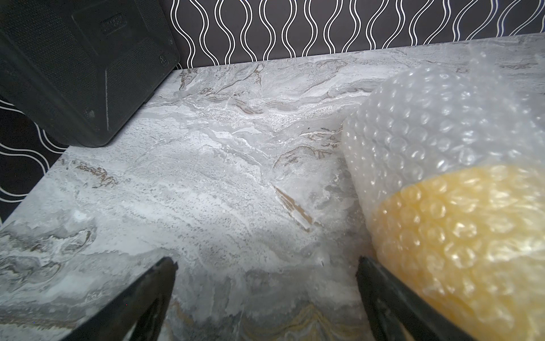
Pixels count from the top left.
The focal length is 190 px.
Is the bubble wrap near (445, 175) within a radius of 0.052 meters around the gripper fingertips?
No.
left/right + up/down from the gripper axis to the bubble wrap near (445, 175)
Right: 0.084 meters and up: 0.042 meters.
